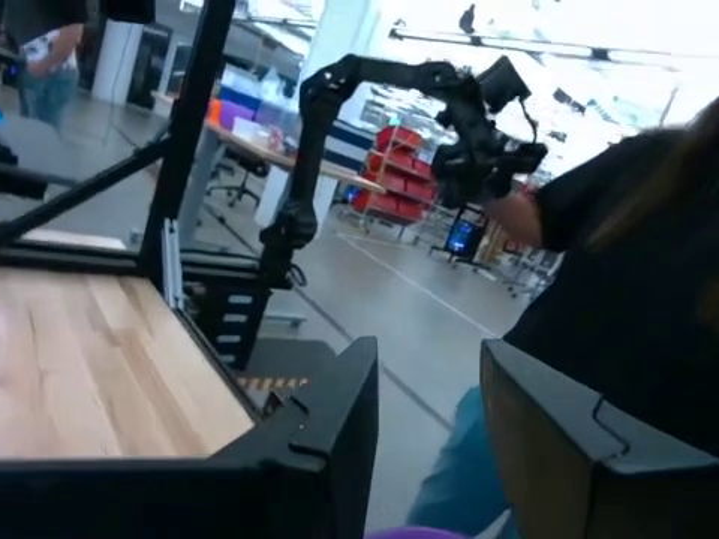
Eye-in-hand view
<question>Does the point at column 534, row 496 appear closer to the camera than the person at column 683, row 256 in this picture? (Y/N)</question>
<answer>Y.</answer>
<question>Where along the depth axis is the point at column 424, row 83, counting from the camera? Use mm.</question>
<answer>809 millimeters.</answer>
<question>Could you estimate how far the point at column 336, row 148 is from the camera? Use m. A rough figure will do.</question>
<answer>2.95 meters.</answer>
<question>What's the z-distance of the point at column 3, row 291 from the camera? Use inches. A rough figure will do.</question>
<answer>25 inches.</answer>
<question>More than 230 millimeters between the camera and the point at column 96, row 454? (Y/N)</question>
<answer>Y.</answer>
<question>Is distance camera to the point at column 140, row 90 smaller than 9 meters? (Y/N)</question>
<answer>Y.</answer>
